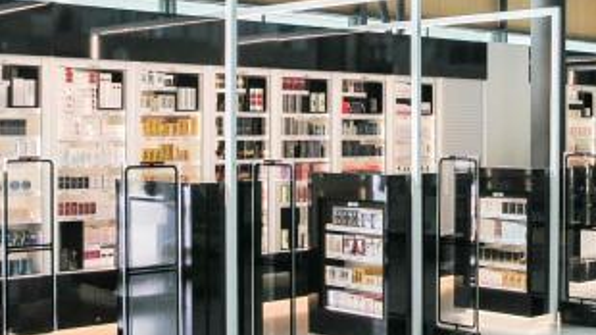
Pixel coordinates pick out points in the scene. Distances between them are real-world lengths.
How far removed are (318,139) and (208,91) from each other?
1.41 meters

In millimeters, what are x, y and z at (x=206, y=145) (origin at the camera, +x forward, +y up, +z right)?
(9300, 195, -782)

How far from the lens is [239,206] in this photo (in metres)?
6.75

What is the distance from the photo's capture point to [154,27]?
8798 millimetres

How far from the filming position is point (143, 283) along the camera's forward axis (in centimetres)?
668

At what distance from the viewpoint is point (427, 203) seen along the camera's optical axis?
7914 millimetres

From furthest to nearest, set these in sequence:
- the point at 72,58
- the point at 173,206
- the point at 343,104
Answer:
the point at 343,104 → the point at 72,58 → the point at 173,206

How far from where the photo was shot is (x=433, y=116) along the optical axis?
11.0 meters

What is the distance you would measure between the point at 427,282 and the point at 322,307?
835 millimetres

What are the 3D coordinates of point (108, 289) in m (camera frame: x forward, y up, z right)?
(8.65, -0.96, -1.48)

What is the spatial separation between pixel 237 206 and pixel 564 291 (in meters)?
3.63

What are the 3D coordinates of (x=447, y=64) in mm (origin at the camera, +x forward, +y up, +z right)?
(10942, 1073, 1554)

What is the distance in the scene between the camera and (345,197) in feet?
26.1

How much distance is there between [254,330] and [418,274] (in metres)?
1.26

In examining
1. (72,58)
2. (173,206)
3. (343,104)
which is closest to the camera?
(173,206)

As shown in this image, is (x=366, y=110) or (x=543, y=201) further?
(x=366, y=110)

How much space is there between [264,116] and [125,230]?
3442 mm

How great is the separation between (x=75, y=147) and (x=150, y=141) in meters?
0.64

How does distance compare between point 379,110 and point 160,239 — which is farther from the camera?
point 379,110

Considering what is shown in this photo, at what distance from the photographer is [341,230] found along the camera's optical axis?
802 cm

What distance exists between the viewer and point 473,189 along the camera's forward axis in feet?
27.0

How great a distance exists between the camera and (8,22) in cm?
800

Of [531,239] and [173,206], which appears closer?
[173,206]
